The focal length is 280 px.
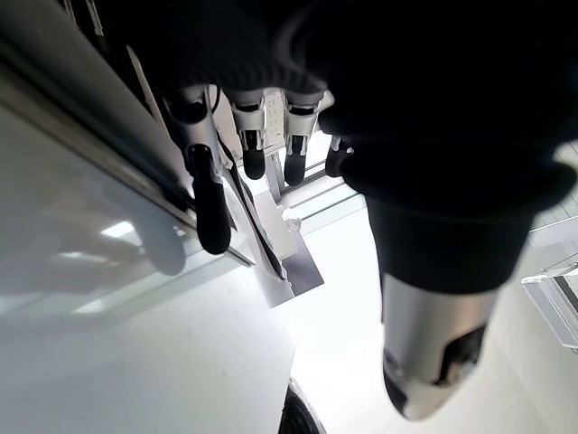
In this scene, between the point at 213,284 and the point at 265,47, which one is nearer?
the point at 265,47

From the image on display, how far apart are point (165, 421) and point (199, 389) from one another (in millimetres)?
25

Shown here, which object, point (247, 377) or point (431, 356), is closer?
point (431, 356)

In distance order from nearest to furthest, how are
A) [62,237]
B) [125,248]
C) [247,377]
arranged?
[62,237], [125,248], [247,377]

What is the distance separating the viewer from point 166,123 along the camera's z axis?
0.580 feet

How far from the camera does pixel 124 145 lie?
7.9cm

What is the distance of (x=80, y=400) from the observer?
4.7cm

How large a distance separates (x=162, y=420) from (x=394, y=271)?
0.218ft

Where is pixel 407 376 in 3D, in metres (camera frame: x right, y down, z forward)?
(0.034, 0.043, 0.082)

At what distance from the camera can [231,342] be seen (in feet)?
0.470

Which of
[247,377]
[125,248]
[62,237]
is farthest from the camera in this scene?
[247,377]

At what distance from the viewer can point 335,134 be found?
0.201ft

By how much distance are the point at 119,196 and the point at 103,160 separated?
1.1cm

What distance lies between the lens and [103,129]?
0.072m

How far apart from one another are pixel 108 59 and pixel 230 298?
16.7 cm

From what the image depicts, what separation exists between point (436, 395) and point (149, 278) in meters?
0.095

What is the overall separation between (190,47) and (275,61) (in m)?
0.023

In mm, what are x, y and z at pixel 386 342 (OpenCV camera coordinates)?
(29, 33, 84)

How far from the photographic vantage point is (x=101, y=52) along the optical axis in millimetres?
176

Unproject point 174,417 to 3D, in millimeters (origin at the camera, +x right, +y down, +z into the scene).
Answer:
(-30, 48, 73)

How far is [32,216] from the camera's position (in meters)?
0.050

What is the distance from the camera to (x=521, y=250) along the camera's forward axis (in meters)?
0.061
